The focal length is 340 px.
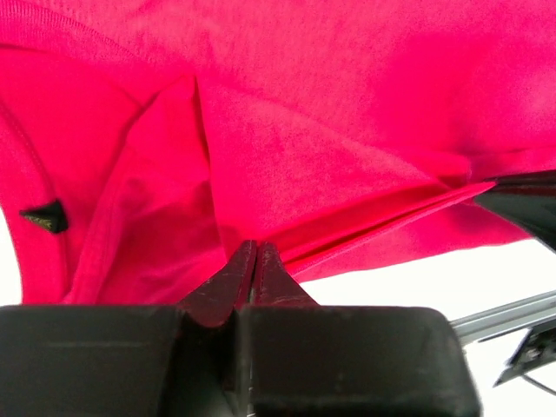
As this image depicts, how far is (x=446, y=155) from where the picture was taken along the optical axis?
0.795ft

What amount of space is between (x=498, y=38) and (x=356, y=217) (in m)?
0.149

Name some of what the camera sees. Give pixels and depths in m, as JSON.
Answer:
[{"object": "red cloth", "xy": [330, 157], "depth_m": 0.194}]

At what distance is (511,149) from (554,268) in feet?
0.736

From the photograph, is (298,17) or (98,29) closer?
(98,29)

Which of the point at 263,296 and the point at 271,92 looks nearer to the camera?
the point at 263,296

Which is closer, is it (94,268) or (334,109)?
(94,268)

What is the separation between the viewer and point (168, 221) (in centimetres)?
18.6

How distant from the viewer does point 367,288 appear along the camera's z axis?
0.941ft

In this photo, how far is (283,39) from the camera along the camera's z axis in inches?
6.72

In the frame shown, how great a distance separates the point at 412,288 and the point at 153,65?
0.278 meters

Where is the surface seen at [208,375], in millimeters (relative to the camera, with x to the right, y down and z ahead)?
(-11, 28, 57)

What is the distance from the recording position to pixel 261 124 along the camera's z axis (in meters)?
0.174

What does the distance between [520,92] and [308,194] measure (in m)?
0.184

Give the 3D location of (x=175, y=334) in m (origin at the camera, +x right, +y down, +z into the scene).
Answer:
(-0.011, 0.014, 0.040)

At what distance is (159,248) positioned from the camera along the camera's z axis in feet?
0.614

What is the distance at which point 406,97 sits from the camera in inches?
8.37

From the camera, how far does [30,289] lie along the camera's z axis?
0.180m
